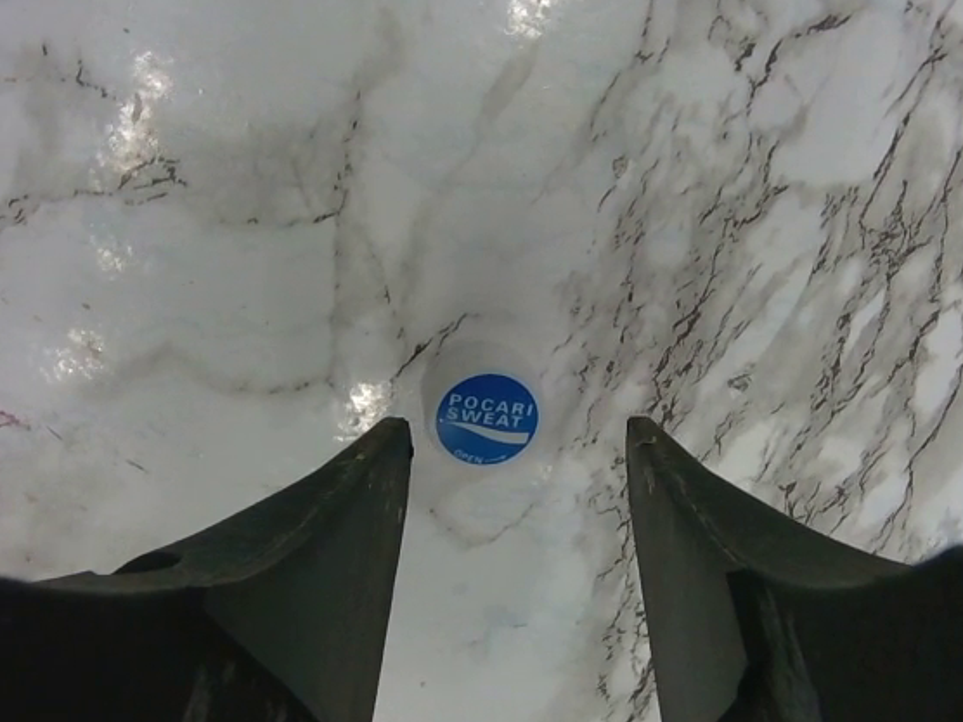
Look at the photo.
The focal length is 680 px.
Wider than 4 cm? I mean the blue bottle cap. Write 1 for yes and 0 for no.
0
